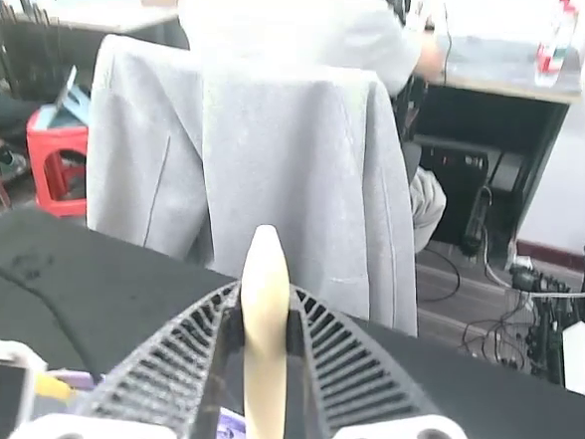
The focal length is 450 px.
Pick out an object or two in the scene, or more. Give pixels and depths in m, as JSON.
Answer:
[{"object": "red stool", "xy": [57, 154], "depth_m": 1.686}, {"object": "grey jacket", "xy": [258, 164], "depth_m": 0.701}, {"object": "cream-coloured stick", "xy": [265, 274], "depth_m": 0.123}]

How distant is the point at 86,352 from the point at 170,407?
468 millimetres

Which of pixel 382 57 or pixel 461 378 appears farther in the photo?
pixel 382 57

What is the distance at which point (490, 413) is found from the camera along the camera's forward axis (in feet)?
1.439

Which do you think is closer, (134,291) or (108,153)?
(134,291)

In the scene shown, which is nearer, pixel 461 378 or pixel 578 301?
pixel 461 378

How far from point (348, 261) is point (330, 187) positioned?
0.127 m

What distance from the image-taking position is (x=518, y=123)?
1.454 meters

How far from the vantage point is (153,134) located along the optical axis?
77.6cm

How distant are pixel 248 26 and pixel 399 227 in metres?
0.415

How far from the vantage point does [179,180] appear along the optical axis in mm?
809

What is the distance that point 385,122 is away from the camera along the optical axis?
0.652 m

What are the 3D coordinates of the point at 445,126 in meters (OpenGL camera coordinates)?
(0.512, 0.311, -1.522)

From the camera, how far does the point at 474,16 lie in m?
1.544

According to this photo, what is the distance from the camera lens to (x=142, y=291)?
56.3 cm

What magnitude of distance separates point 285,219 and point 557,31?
1128 mm

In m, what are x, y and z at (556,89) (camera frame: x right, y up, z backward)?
(0.708, 0.350, -1.218)

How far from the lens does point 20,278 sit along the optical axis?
1.910 ft
